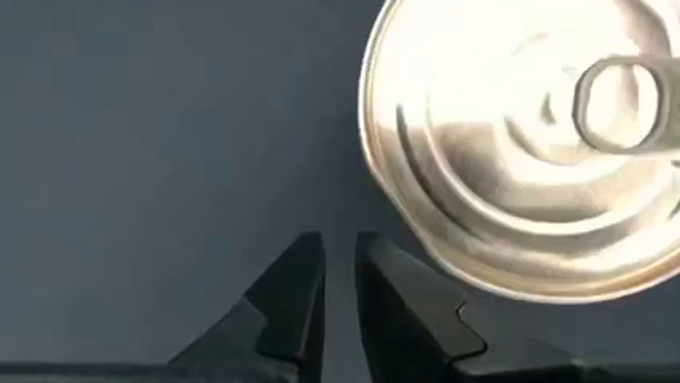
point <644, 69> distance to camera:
113 mm
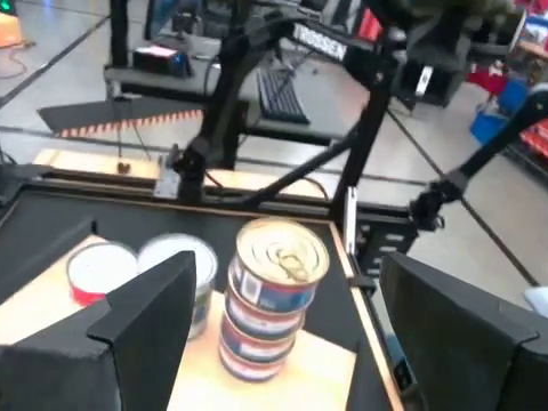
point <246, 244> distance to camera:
337 mm
